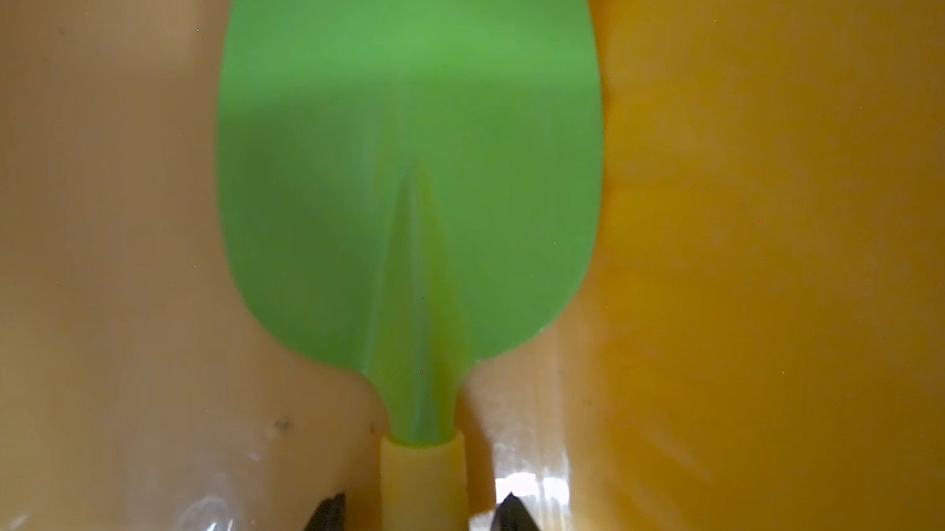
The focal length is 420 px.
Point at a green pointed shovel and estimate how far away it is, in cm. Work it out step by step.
Pixel: (410, 83)
Edge pixels: (235, 281), (580, 281)
Span in pixels = 580 - 235 = 345 px
Physical span ~ 6.8 cm
Depth = focal length * physical span / span in pixels = 420 * 6.8 / 345 = 8.3 cm
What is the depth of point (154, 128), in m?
0.076
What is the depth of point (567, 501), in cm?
10.0
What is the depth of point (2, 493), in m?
0.082
